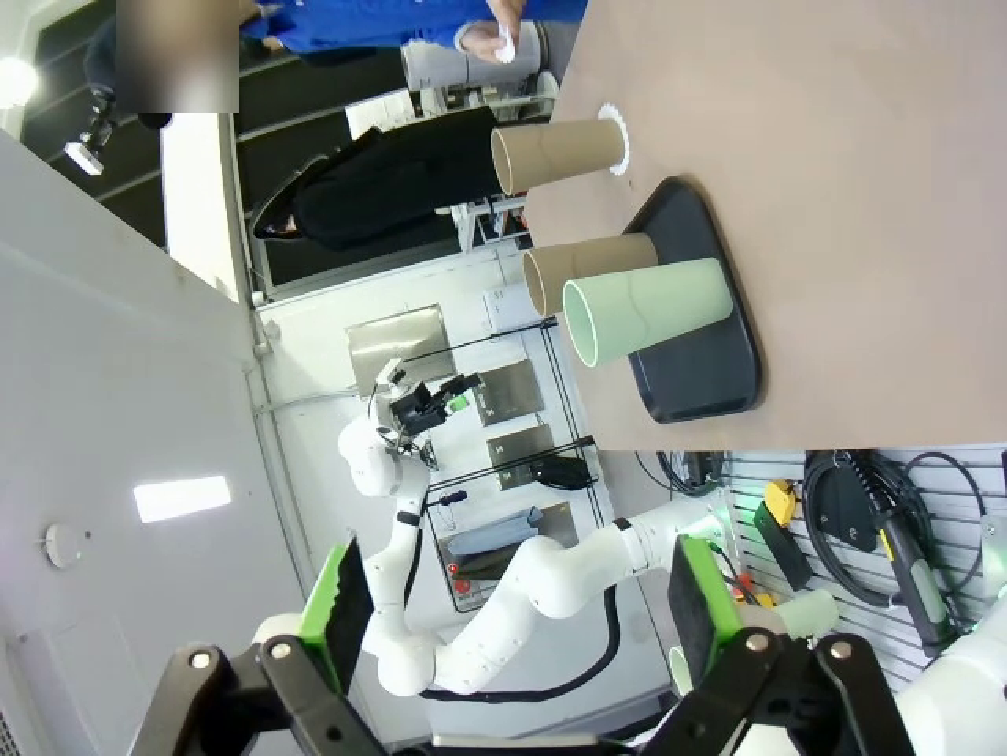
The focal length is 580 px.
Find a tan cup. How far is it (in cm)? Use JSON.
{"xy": [551, 266], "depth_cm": 65.4}
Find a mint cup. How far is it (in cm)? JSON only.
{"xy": [620, 314], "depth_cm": 51.1}
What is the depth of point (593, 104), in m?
0.726
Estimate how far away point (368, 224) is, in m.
2.521
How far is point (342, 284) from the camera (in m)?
4.439
